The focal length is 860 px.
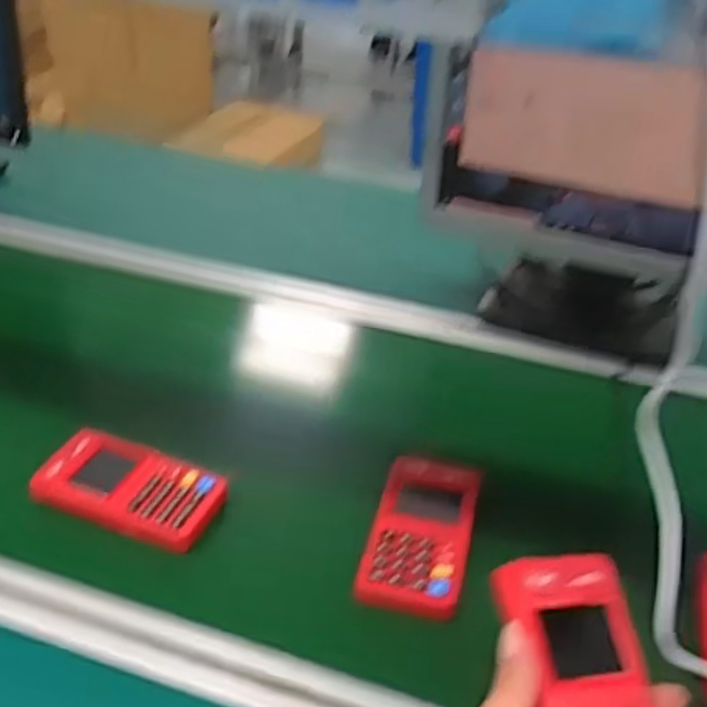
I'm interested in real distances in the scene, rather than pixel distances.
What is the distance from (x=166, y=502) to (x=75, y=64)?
170.8cm

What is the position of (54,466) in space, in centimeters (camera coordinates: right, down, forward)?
(-23.0, 8.7, 65.7)

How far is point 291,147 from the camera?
2.094m

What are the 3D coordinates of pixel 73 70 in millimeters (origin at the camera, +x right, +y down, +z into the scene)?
(-671, -677, 2066)

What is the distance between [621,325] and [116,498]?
1.818ft

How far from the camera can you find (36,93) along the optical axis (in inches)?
82.15

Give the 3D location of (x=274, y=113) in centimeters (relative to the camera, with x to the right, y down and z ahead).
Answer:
(-19.3, -58.5, 211.3)

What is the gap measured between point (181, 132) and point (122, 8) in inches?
13.20

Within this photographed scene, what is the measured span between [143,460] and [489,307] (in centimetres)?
39.9

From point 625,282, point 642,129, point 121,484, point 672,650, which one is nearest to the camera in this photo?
point 672,650

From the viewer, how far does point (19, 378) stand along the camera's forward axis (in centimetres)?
126.2

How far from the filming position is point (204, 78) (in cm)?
219.7

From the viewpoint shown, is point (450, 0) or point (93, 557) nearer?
point (450, 0)

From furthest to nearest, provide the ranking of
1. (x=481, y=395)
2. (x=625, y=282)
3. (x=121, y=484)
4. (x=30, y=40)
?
(x=30, y=40)
(x=481, y=395)
(x=625, y=282)
(x=121, y=484)

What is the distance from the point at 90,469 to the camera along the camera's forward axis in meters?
0.654

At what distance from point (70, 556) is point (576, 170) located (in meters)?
0.872

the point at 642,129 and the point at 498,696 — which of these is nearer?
the point at 498,696

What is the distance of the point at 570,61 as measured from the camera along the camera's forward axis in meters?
0.749

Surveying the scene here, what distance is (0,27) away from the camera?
895 mm

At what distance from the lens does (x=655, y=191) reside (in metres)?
0.771

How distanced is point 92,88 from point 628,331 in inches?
64.24

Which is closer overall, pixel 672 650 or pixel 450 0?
pixel 672 650

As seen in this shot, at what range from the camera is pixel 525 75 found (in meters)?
0.767
